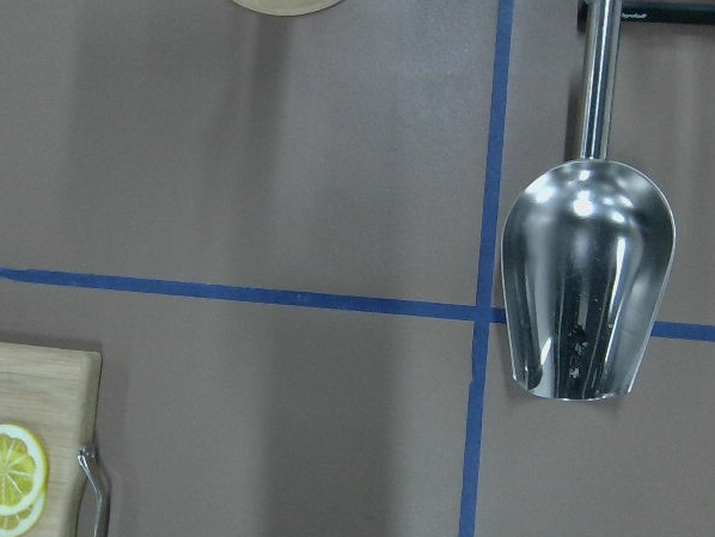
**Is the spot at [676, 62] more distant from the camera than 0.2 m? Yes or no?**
Yes

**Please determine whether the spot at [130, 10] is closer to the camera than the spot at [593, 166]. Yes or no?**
No

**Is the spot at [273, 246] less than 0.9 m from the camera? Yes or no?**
Yes

